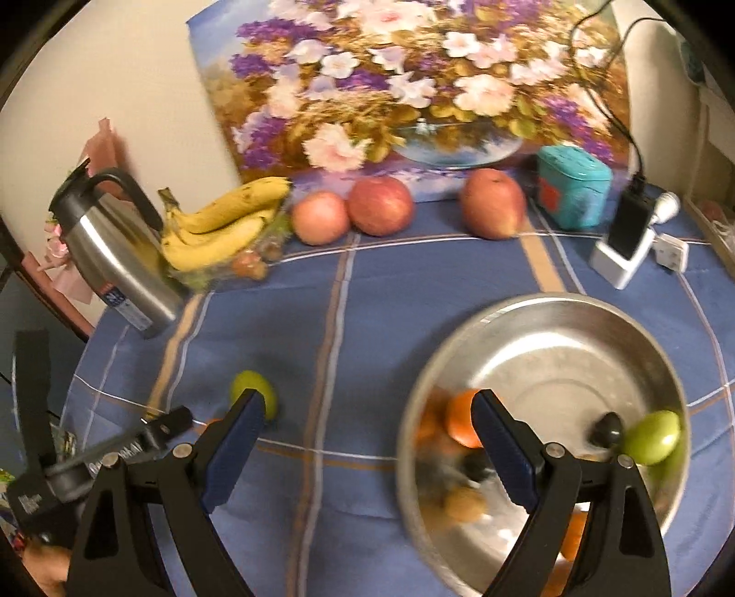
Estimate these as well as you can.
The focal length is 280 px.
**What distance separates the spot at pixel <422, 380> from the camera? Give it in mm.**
The estimated depth of the spot at pixel <422, 380> from the camera is 178 mm.

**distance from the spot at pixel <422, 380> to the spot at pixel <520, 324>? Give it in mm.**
Taking depth into account, the spot at pixel <422, 380> and the spot at pixel <520, 324> are 92 mm apart.

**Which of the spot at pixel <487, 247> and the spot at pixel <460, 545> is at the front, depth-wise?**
Looking at the spot at pixel <487, 247> and the spot at pixel <460, 545>, the camera sits closer to the spot at pixel <460, 545>.

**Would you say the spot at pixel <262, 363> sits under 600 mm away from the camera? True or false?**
True

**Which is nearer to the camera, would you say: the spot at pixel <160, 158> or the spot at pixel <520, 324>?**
Between the spot at pixel <160, 158> and the spot at pixel <520, 324>, the one that comes first in depth is the spot at pixel <520, 324>.

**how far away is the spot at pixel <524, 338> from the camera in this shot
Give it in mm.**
From where the picture was taken, the spot at pixel <524, 338> is about 197 mm away.

